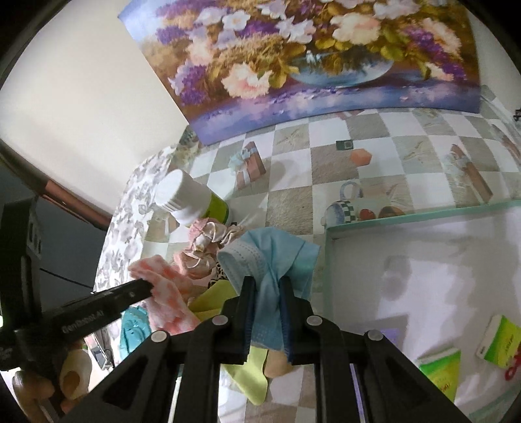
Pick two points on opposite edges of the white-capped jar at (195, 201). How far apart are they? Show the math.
Actual span ≈ 5.5 cm
Opposite edges: (178, 222), (207, 187)
Apparent span = sqrt((207 - 178)^2 + (222 - 187)^2) = 45 px
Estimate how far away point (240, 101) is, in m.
0.299
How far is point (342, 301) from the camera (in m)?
0.176
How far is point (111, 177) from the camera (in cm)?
70.4
